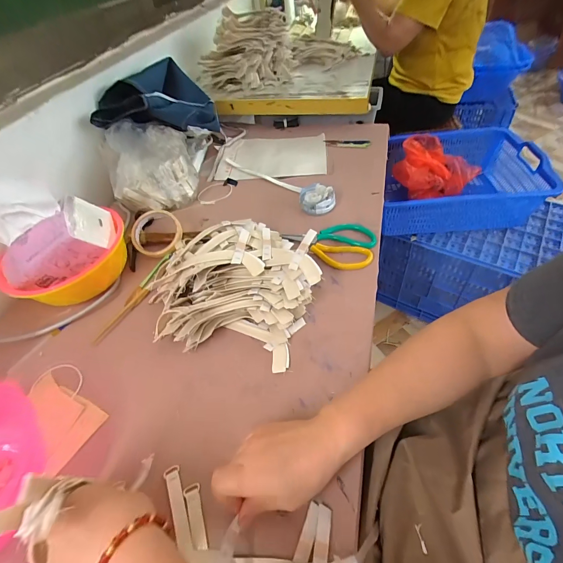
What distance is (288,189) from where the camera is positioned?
69.2 cm

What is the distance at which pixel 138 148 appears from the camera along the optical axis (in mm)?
633

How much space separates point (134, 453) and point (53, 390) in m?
0.157

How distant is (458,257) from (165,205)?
844 mm

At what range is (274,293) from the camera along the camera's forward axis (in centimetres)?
45.9

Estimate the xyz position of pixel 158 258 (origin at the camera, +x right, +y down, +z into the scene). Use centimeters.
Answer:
(-22.4, -4.3, 58.3)

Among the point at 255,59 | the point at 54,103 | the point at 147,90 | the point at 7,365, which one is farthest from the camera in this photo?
the point at 255,59

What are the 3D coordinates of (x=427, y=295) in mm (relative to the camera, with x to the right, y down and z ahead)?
(515, 48, 1101)

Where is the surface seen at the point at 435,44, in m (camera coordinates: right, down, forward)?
(0.436, -0.669, 0.853)

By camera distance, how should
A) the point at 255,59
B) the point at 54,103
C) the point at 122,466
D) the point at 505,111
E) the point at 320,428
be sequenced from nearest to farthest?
the point at 320,428 → the point at 122,466 → the point at 54,103 → the point at 255,59 → the point at 505,111

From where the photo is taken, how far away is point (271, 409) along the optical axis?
1.315 feet

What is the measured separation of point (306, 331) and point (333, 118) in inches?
24.43

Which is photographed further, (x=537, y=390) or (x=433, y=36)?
(x=433, y=36)

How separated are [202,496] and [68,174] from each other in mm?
606

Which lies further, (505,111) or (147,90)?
(505,111)

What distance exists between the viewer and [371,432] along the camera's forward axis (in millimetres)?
309

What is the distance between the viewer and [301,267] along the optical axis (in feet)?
1.476

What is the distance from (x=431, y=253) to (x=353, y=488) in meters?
0.825

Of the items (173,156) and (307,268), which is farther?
(173,156)

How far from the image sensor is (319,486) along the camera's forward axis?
0.964 ft

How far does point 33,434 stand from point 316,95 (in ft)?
2.893

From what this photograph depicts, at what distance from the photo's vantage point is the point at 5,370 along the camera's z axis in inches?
18.04

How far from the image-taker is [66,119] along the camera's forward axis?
0.595 m
